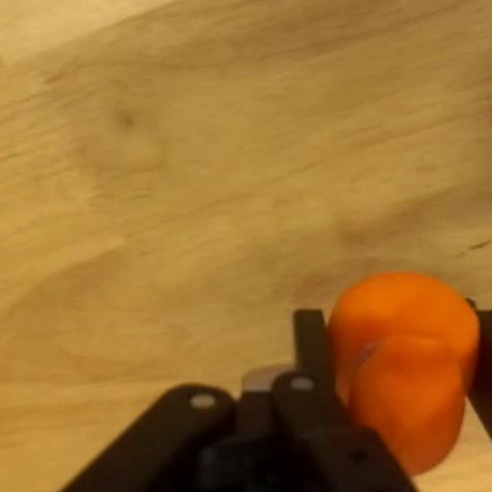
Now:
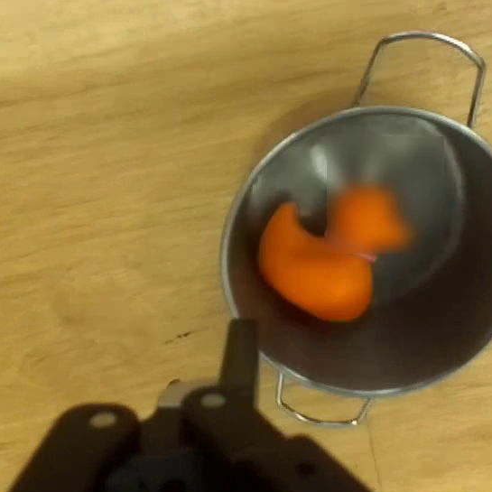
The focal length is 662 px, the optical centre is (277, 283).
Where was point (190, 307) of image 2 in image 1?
[490, 213]
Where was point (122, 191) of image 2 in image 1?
[420, 82]
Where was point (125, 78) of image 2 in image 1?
out of view
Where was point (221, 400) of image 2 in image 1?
on the gripper
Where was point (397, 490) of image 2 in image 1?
out of view
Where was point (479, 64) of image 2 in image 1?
out of view
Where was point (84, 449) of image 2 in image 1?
on the gripper
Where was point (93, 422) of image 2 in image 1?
on the gripper
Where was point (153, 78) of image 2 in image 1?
out of view
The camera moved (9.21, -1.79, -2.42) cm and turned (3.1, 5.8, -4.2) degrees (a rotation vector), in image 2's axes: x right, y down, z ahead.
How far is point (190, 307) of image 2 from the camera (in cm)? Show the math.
Match in image 1: (490, 213)
Lens distortion: small
With the camera's turn undone = (490, 213) rotated by (-3.1, -5.8, 4.2) degrees = (421, 263)
Shift in x = 421 - 190 = 231 px
Pixels from centre = 421 - 277 = 144 px
Depth = (focal length · move right - pixels from centre · move ahead) / shift = (662 · 9.21 - 144 · (-2.42)) / 231 = (6097.02 - (-348.48)) / 231 = 6445.5 / 231 = 27.9 cm
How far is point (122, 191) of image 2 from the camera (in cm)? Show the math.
Match in image 1: (420, 82)
Lens distortion: small
With the camera's turn undone = (420, 82) rotated by (-3.1, -5.8, 4.2) degrees = (362, 132)
Shift in x = 362 - 122 = 240 px
Pixels from centre = 362 - 277 = 85 px
Depth = (focal length · move right - pixels from centre · move ahead) / shift = (662 · 9.21 - 85 · (-2.42)) / 240 = (6097.02 - (-205.7)) / 240 = 6302.72 / 240 = 26.3 cm
